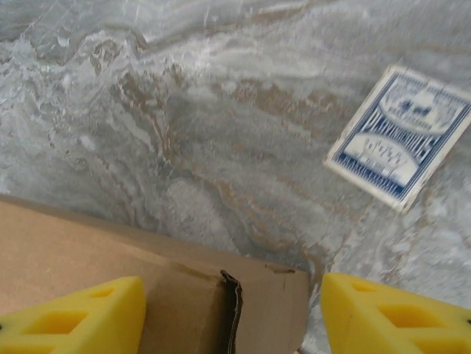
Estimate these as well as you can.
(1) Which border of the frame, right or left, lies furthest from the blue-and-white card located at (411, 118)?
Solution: left
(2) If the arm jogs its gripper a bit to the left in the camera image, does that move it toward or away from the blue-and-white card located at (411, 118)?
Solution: away from
